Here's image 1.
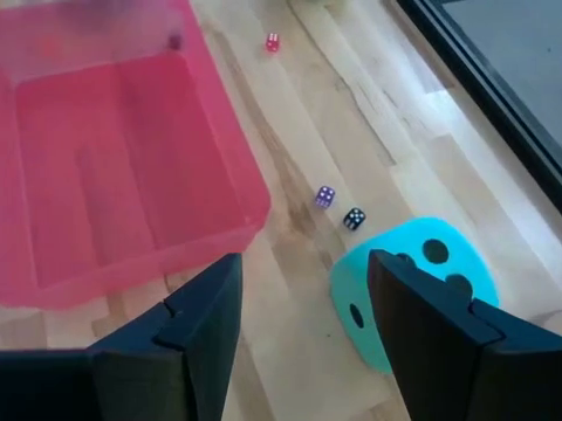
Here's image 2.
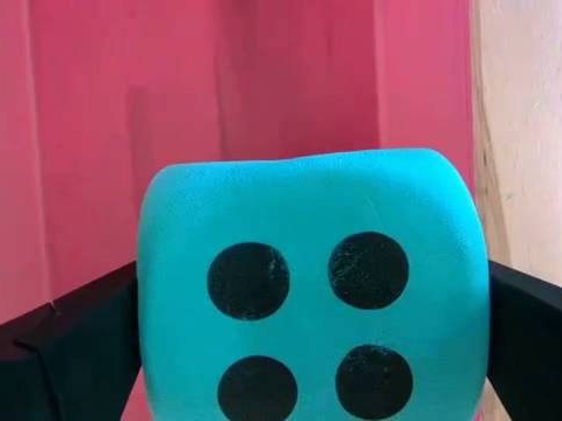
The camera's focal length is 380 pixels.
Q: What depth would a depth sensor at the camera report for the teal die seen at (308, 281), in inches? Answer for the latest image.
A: 3.0 inches.
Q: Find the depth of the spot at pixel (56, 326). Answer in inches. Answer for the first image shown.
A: 10.5 inches.
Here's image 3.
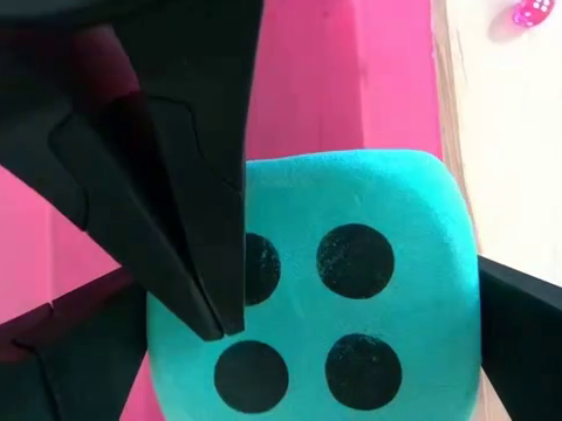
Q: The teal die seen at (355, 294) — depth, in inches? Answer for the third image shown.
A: 3.3 inches.
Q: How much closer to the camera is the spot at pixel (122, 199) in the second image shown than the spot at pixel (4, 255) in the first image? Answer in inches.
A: 2.8 inches.
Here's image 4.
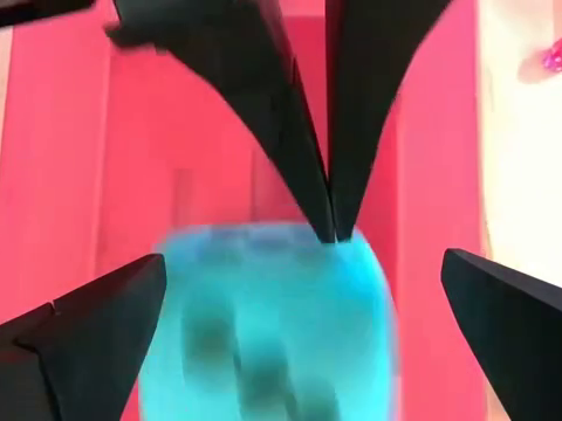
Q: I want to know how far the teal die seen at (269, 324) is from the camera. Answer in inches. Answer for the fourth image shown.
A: 4.8 inches.
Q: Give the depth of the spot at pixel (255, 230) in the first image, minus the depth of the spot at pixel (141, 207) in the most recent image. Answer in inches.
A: 2.2 inches.
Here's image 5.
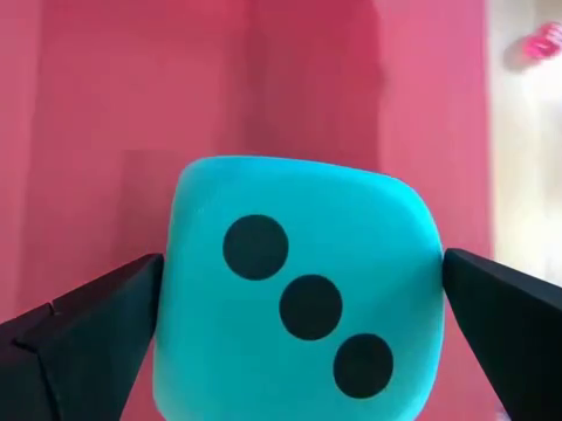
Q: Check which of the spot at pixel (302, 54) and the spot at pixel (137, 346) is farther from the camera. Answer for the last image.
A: The spot at pixel (302, 54).
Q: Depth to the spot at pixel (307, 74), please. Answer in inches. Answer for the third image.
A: 8.2 inches.
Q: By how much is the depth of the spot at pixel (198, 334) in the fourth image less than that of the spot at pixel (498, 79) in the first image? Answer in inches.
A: 12.0 inches.
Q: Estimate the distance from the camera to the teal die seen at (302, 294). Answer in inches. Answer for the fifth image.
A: 3.8 inches.
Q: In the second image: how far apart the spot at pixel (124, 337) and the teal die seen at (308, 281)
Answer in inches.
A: 1.7 inches.
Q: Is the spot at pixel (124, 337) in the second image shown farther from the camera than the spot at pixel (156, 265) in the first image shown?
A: No.
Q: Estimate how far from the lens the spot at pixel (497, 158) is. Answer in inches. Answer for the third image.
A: 8.2 inches.
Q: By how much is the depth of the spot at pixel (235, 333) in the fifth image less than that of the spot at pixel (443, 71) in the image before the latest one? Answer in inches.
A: 5.0 inches.
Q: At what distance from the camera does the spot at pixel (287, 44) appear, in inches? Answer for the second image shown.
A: 7.2 inches.
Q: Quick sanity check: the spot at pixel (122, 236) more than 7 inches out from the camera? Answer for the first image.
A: Yes.
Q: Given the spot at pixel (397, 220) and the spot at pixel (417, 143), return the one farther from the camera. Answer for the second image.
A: The spot at pixel (417, 143).
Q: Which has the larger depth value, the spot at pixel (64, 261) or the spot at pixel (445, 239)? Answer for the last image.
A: The spot at pixel (445, 239).
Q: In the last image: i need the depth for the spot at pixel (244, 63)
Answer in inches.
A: 7.3 inches.
